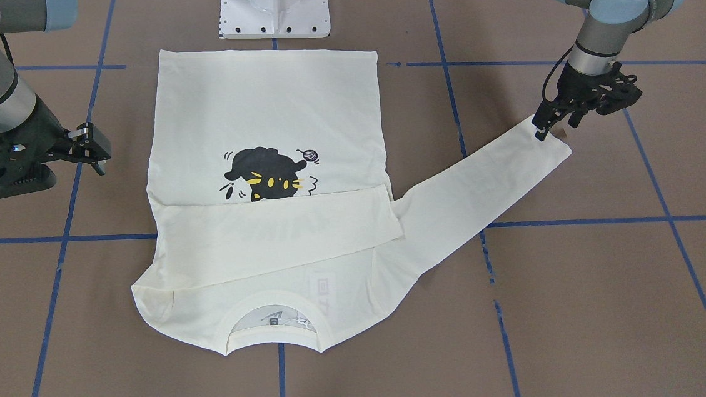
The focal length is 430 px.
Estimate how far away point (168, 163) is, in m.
0.880
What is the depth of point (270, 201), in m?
0.851
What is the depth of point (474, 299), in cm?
79.8
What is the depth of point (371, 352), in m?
0.751
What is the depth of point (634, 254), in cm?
84.6
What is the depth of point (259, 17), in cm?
103.7
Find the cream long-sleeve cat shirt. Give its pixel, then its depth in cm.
(276, 212), 84.1 cm
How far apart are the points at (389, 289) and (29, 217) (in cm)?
69.3
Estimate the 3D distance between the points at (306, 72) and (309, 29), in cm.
11.8
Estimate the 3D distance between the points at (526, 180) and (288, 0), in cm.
67.1
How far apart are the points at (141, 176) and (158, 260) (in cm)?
18.6
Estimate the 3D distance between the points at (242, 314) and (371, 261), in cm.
25.3
